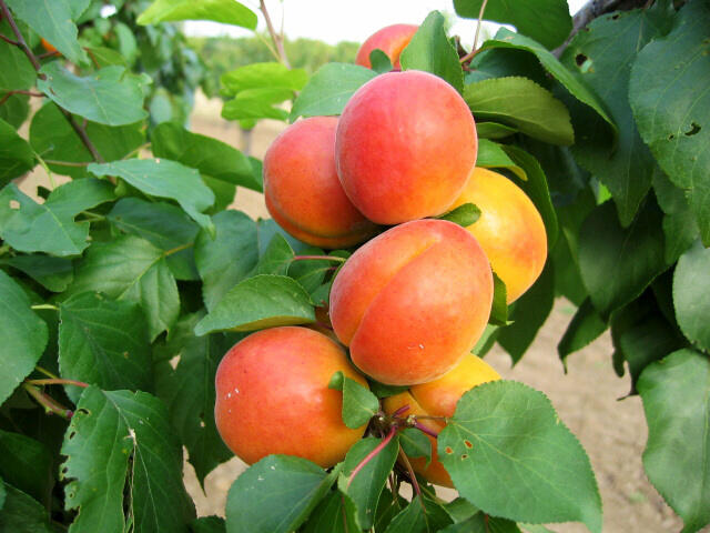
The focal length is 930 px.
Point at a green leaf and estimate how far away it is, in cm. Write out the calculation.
Position in the image: (596, 132)
Opposite edges: (607, 14), (625, 225)
Span in the image = sqrt((625 - 607)^2 + (225 - 14)^2) = 212 px
Physical span: about 7.9 cm
Depth = focal length * physical span / span in the image = 930 * 7.9 / 212 = 34.7 cm
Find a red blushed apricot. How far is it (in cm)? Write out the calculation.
Position in the image: (413, 301)
Opposite edges: (356, 365), (470, 235)
Span in the image = sqrt((470 - 356)^2 + (365 - 235)^2) = 173 px
Physical span: about 5.0 cm
Depth = focal length * physical span / span in the image = 930 * 5.0 / 173 = 26.9 cm
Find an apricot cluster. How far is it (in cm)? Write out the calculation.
Position in the image: (388, 274)
Opposite edges: (312, 458), (448, 84)
Span in the image = sqrt((448 - 312)^2 + (458 - 84)^2) = 398 px
Physical span: about 12.0 cm
Depth = focal length * physical span / span in the image = 930 * 12.0 / 398 = 28.0 cm
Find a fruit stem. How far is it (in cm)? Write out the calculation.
Position in the image: (373, 453)
Opposite edges: (346, 488), (396, 425)
Span in the image = sqrt((396 - 346)^2 + (488 - 425)^2) = 80 px
Physical span: about 2.3 cm
Depth = focal length * physical span / span in the image = 930 * 2.3 / 80 = 26.7 cm
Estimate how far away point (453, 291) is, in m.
0.264
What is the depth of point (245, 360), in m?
0.284
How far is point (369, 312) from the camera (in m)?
0.268
